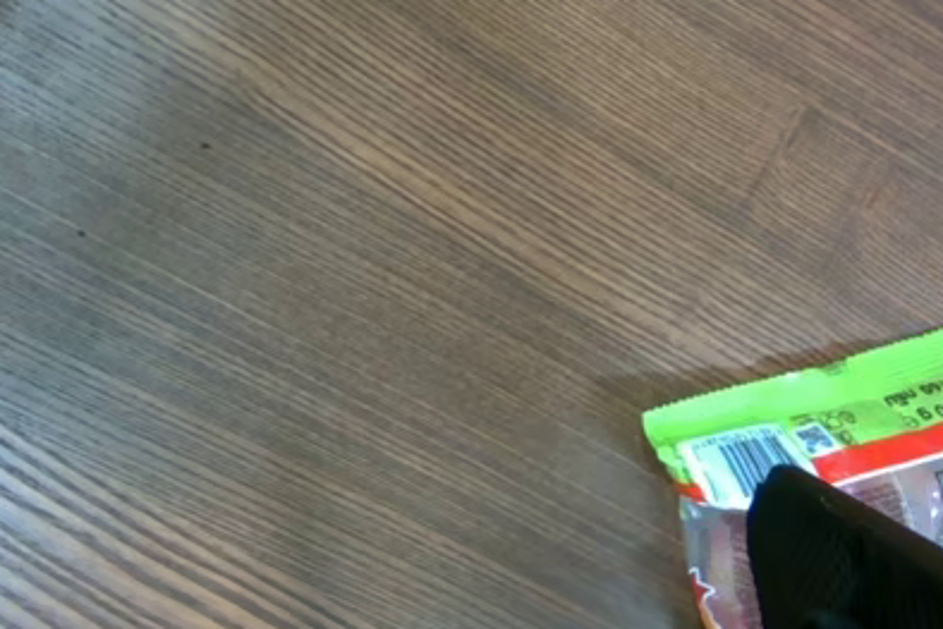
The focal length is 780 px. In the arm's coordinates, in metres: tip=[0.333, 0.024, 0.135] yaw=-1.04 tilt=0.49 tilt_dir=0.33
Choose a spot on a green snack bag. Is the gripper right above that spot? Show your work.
Green snack bag: at (905, 422)
Where the gripper would land: (315, 356)
Offset right in the image ~ 0.201 m
Offset up in the image ~ -0.024 m
Image right, in the arm's axes = (cos(yaw), sin(yaw)) = (cos(-1.04), sin(-1.04)) = (0.506, -0.862)
Image up, in the arm's axes = (-sin(yaw), cos(yaw)) = (0.862, 0.506)
Move = offset right * image right + offset up * image up = 0.201 * (0.506, -0.862) + (-0.024) * (0.862, 0.506) = (0.081, -0.185) m
Goal = tip + move = (0.333, 0.024) + (0.081, -0.185) = (0.414, -0.161) m
Distance to move = sqrt(0.081**2 + (-0.185)**2) = 0.202 m
Lined up (within 0.02 m)? 0.202 >= 0.02, so no
